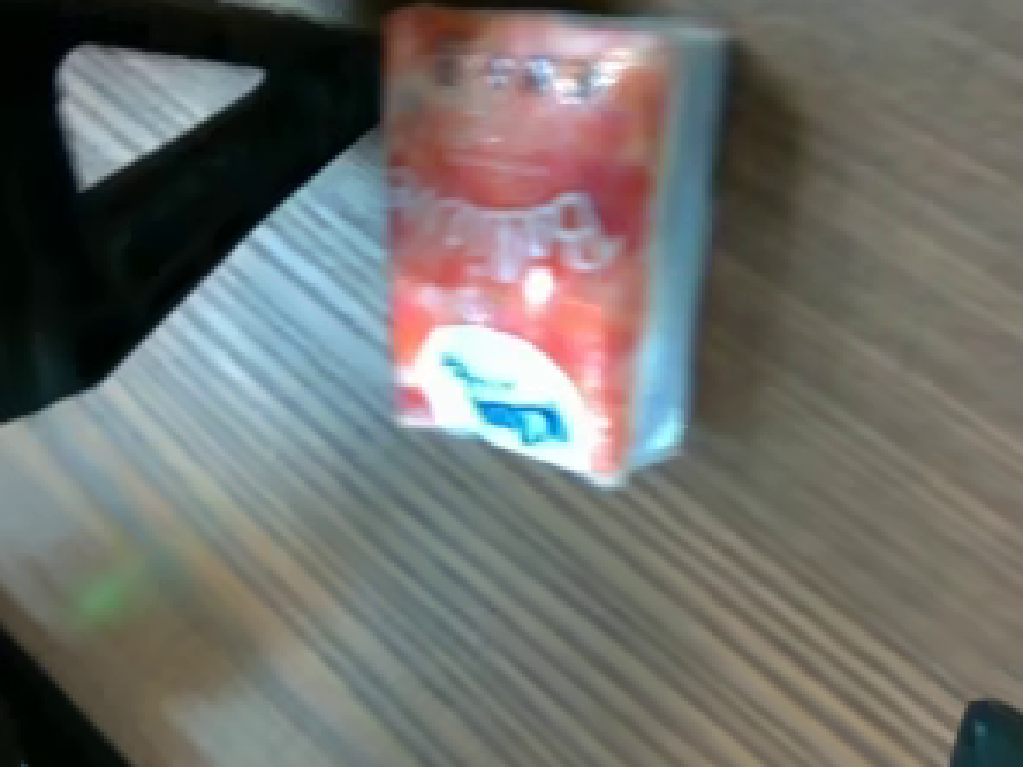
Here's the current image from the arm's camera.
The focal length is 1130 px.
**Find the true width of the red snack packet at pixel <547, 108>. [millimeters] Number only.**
52

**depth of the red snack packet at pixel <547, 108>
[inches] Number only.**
6.6

